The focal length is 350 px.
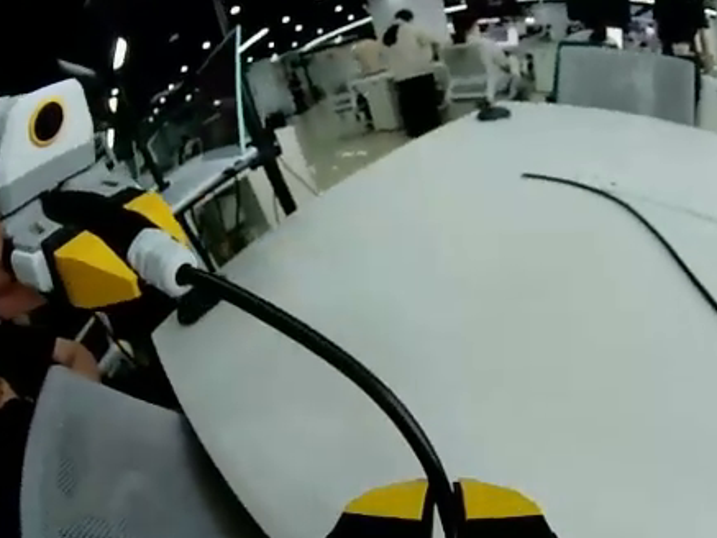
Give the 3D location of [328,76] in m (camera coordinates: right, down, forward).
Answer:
(-0.626, -3.160, 5.085)

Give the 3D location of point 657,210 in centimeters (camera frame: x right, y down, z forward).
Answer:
(38.7, -9.5, 33.3)

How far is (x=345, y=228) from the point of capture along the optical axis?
53.5 centimetres

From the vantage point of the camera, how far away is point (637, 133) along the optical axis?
0.57 metres

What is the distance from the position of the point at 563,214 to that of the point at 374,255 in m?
0.25

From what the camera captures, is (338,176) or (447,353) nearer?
(447,353)

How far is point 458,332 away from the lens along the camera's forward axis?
0.966 feet

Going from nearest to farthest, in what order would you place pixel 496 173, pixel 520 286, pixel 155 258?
pixel 155 258 < pixel 520 286 < pixel 496 173

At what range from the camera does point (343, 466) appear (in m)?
0.23

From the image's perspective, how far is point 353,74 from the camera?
4.96m

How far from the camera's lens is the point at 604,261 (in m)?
0.30

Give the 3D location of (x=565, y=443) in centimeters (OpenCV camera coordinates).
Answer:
(13.3, 11.4, 17.7)

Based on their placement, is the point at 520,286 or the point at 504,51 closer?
the point at 520,286

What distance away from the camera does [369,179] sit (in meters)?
0.69

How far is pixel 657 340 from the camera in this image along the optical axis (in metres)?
0.20

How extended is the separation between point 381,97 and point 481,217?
3.95 meters

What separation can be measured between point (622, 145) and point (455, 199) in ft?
1.36

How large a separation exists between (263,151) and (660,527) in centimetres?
78.8

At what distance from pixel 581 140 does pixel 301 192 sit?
176.3 cm

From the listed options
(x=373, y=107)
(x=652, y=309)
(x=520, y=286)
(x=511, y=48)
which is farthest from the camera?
(x=373, y=107)

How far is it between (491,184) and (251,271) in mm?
400

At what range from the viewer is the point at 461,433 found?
21.5cm
